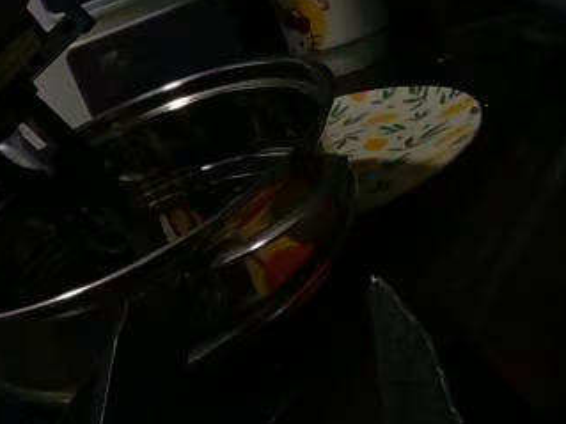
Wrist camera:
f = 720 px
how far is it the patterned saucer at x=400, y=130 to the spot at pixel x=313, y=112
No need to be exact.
123 mm

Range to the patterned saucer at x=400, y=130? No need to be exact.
385 mm

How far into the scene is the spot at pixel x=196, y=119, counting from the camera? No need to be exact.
322 mm

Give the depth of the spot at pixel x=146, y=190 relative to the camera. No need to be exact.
308 mm

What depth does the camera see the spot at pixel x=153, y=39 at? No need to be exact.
481 mm

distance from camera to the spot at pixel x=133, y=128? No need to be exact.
323 mm

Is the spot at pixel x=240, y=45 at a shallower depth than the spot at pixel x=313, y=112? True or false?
False

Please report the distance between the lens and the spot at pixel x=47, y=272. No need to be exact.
278 mm

